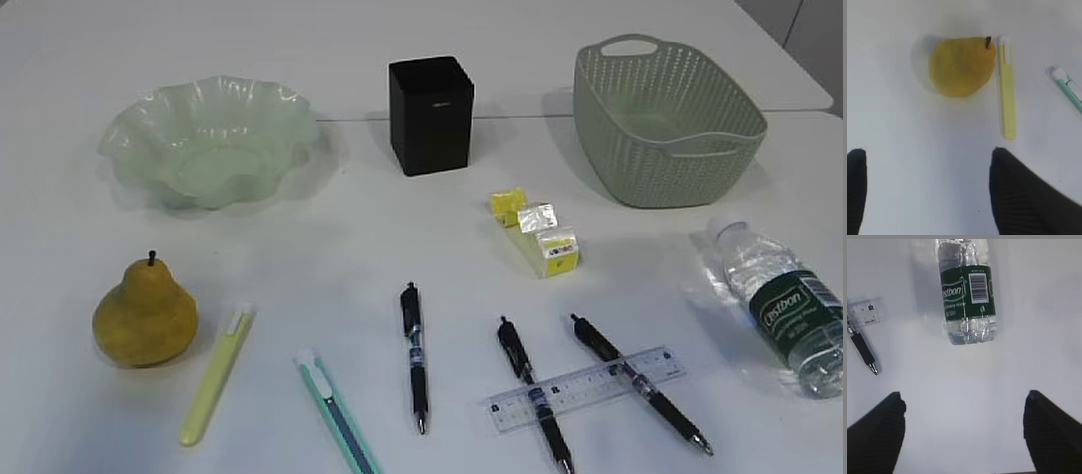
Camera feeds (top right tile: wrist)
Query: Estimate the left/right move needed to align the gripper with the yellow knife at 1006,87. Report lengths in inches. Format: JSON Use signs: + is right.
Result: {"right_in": 3.9}
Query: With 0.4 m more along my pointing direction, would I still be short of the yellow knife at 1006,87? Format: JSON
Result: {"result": false}
